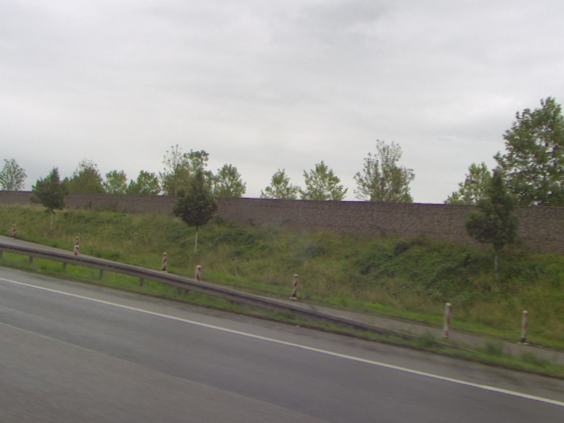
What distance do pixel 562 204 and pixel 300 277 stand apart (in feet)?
49.6

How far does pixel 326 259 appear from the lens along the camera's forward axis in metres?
31.9

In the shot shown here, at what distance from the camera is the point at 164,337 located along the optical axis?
9397 millimetres

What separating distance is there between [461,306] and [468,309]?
37cm

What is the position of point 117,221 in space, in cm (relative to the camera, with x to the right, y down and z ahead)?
(-1391, 91, 4818)

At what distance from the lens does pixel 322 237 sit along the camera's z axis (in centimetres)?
3406

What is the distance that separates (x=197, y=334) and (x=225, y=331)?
3.46 ft

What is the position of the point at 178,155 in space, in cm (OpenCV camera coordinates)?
(-919, -471, 5098)

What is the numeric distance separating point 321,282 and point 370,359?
1838cm

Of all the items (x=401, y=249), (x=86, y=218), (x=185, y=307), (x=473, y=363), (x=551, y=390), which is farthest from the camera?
(x=86, y=218)

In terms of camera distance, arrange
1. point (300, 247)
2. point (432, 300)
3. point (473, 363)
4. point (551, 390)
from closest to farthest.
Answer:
point (551, 390) → point (473, 363) → point (432, 300) → point (300, 247)

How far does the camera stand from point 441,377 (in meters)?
8.72

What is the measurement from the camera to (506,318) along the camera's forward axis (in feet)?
71.4

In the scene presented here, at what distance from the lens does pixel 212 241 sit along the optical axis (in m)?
39.2

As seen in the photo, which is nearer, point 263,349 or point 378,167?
point 263,349

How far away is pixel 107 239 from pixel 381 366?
38.4 meters

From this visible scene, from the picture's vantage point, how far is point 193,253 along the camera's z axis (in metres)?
37.0

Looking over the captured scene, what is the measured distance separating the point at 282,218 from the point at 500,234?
55.4ft

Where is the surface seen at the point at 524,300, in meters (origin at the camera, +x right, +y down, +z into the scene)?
(10.19, 3.59, 22.95)

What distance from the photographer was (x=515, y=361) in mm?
11064

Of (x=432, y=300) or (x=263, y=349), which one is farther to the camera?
(x=432, y=300)

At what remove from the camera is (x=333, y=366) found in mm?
8515

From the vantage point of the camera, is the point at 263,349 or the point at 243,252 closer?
the point at 263,349
